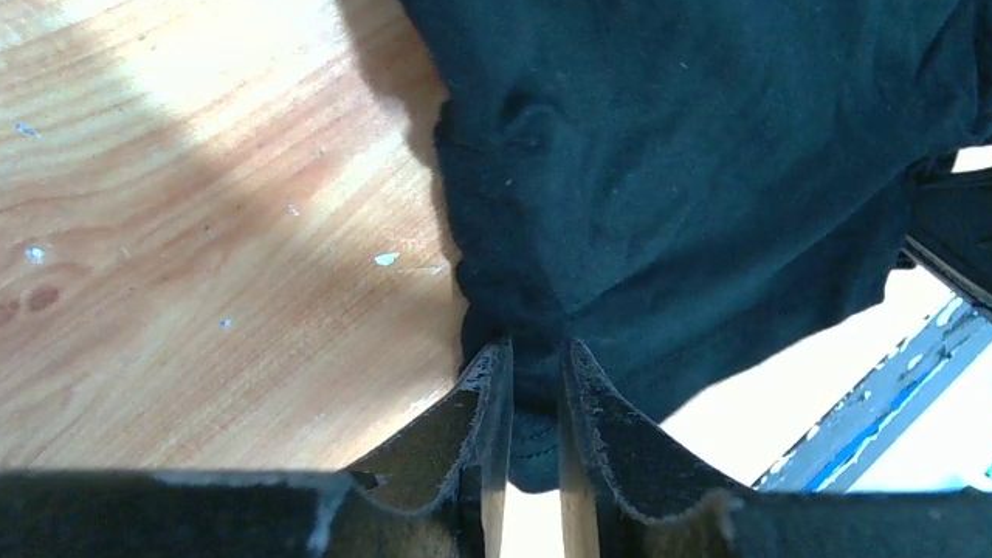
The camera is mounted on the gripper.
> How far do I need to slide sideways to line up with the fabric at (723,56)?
3.9 centimetres right
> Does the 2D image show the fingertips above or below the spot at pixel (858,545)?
above
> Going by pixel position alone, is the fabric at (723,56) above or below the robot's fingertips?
above
